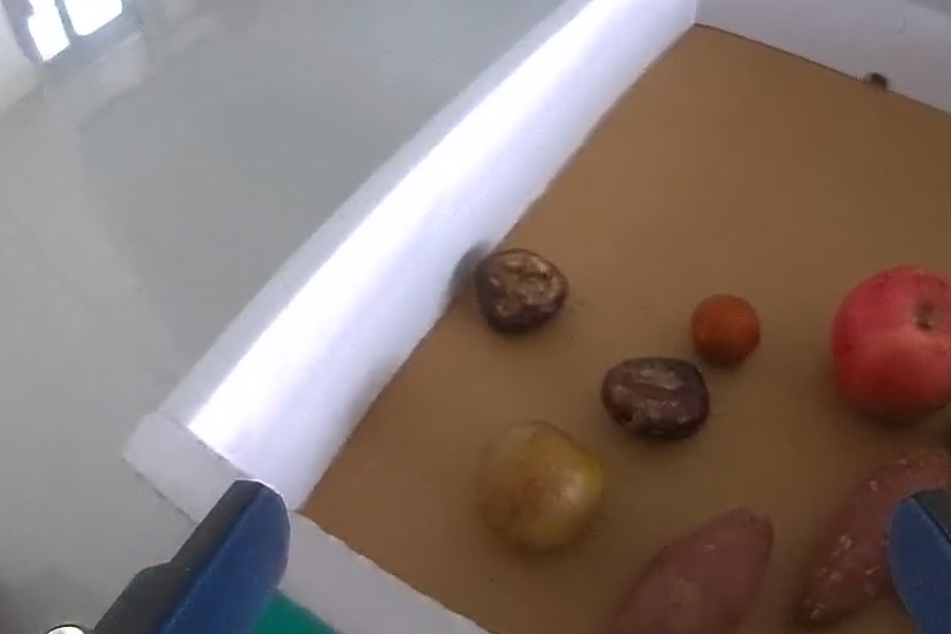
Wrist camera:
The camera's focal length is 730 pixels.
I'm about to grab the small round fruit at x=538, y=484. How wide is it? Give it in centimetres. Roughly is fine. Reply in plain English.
Approximately 5 cm.
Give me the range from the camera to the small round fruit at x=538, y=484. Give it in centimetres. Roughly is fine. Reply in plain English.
It's 25 cm away.
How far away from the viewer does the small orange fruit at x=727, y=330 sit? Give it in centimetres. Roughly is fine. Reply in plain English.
It's 32 cm away.
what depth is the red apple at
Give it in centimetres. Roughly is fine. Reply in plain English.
Roughly 28 cm from the viewpoint.
